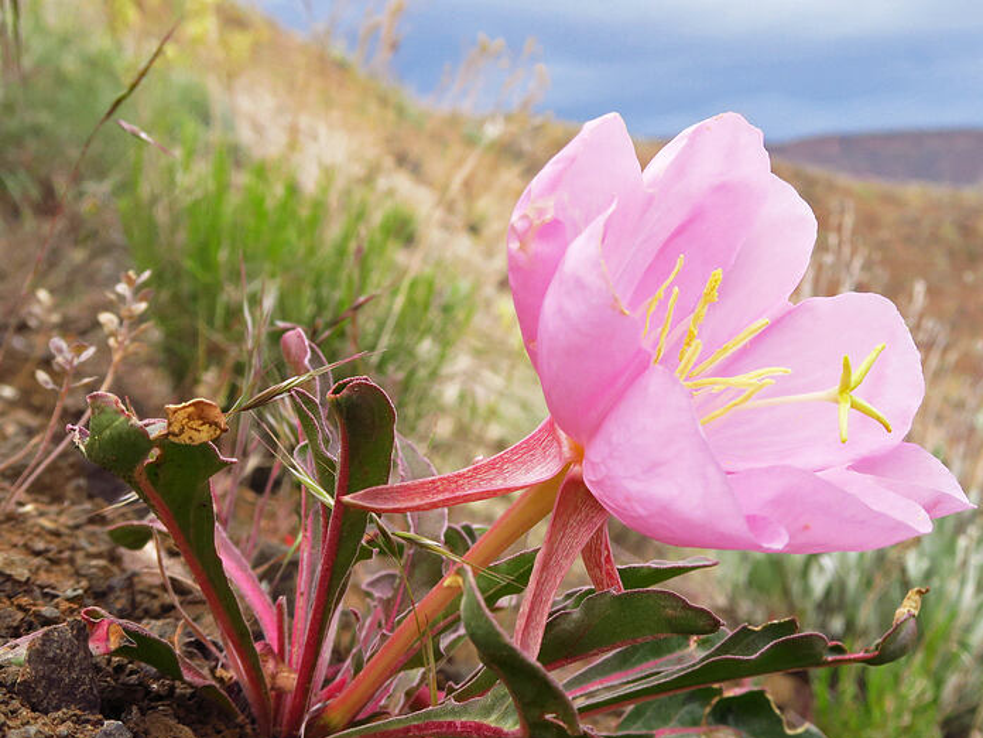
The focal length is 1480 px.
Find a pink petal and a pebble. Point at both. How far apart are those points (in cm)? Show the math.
Pink petal: pixel (564, 209), depth ≈ 20.0 cm
Pebble: pixel (60, 670), depth ≈ 21.3 cm
Gap across the image ≈ 9.7 cm
Depth gap = 21.3 − 20.0 = 1.3 cm
Distance = √(gap across the image² + depth gap²) = √(9.7² + 1.3²) = 9.8 cm
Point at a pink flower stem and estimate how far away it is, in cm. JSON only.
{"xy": [434, 607], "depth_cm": 21.7}
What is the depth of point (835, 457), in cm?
21.0
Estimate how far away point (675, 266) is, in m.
0.217
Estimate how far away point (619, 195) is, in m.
0.208
